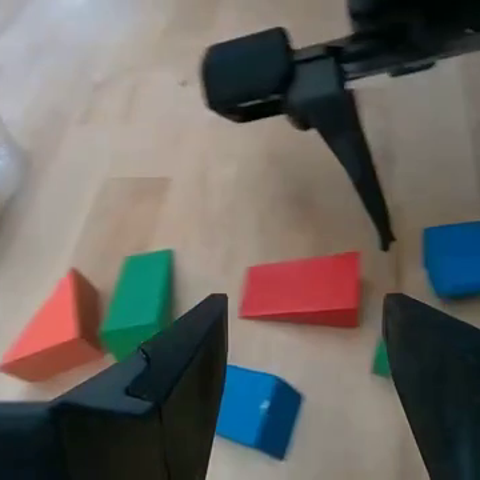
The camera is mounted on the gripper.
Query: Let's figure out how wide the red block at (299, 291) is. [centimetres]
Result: 3.0 cm.
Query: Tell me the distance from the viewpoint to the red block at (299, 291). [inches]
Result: 8.2 in.
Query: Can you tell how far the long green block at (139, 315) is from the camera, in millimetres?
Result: 206 mm.
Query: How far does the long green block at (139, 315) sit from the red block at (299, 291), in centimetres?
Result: 7.7 cm.
